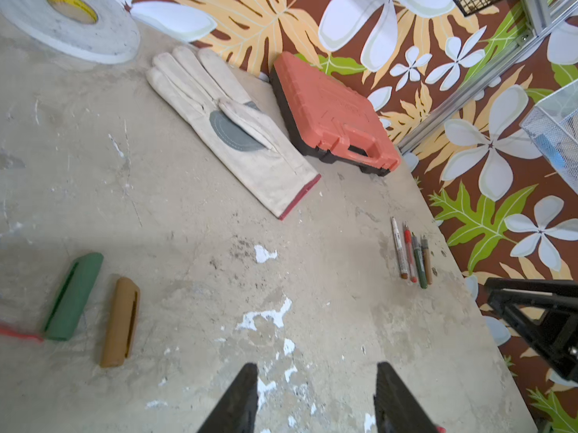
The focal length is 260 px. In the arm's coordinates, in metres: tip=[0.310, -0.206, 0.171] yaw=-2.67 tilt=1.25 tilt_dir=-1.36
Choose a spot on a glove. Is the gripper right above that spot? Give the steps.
Glove: pixel (195, 81)
Spot straight below the gripper: (186, 421)
Offset right in the image ≈ -0.099 m, ignoring height (the point only appears right of the landing spot because of the viewpoint)
Offset up in the image ≈ 0.337 m
Image right, in the arm's axes = (cos(yaw), sin(yaw)) = (cos(-2.67), sin(-2.67)) = (-0.891, -0.454)
Image up, in the arm's axes = (-sin(yaw), cos(yaw)) = (0.454, -0.891)
Move = offset right × image right + offset up × image up = -0.099 × (-0.891, -0.454) + 0.337 × (0.454, -0.891) = (0.241, -0.255) m
Target = tip + move = (0.310, -0.206) + (0.241, -0.255) = (0.551, -0.461) m
Length of the move = √(0.241² + (-0.255)²) = 0.351 m
Lined up (within 0.02 m)? 0.351 ≥ 0.02, so no
